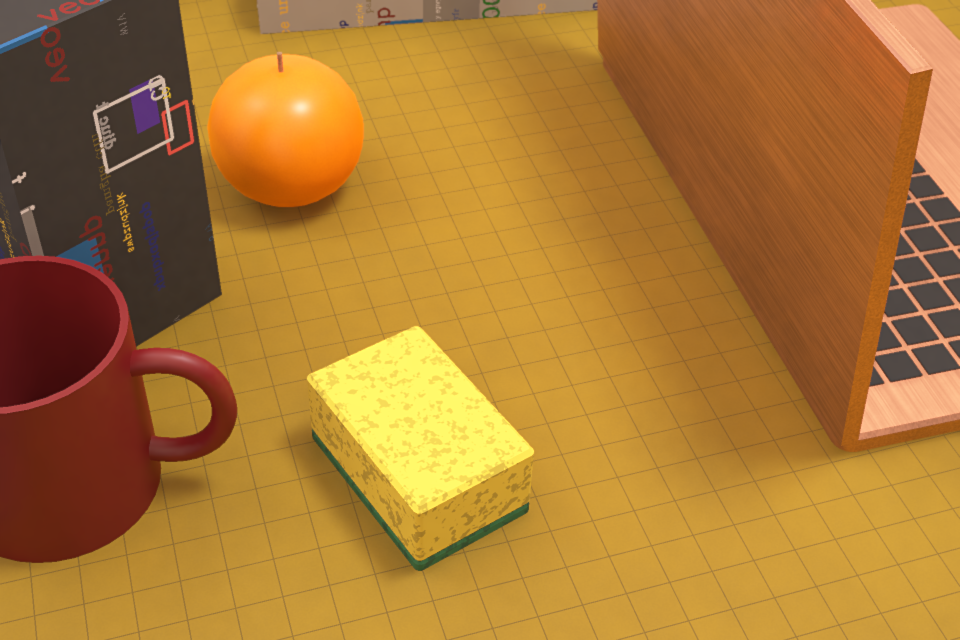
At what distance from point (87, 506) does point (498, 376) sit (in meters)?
0.190

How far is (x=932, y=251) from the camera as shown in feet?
2.150

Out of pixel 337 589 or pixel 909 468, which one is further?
pixel 909 468

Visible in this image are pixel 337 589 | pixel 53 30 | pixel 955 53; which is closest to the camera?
pixel 53 30

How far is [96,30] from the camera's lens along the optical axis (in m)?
0.502

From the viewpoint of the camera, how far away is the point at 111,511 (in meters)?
0.522

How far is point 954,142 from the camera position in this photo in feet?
2.365

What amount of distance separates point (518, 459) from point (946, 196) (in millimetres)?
306

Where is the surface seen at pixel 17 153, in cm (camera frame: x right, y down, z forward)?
(-17.5, -6.3, 50.4)

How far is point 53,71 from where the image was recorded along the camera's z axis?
1.630ft

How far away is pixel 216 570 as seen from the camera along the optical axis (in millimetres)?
524

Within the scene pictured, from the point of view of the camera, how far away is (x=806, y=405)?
596 mm

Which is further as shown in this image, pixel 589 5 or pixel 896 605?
pixel 589 5

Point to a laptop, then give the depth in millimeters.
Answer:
(817, 186), 524 millimeters

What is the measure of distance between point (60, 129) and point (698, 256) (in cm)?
31.4

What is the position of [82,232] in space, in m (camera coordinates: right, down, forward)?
(-0.164, -0.036, 0.549)

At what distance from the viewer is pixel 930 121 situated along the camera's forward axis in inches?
28.90

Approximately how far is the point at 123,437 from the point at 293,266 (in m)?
0.167
